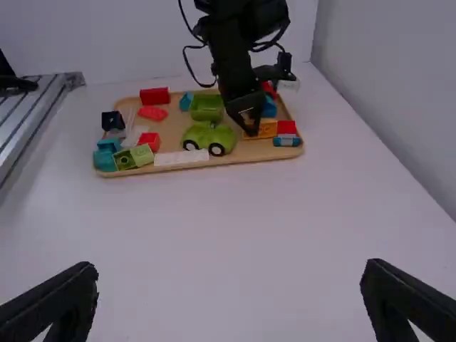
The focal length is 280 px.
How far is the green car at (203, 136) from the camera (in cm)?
51.6
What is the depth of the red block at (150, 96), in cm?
61.8
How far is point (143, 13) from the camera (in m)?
0.653
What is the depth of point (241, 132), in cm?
55.1
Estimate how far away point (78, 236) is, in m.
0.393
